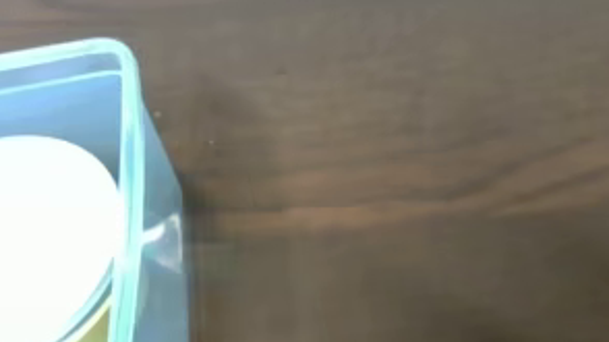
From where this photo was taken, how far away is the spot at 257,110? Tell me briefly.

About 0.434 m.

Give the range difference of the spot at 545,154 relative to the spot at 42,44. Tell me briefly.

About -0.146 m.

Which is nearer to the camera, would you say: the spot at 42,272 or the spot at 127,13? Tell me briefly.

Going with the spot at 42,272.

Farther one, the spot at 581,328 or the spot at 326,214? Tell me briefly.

The spot at 326,214, by depth.

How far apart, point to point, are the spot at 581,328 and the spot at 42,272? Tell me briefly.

Looks like 0.256 m.

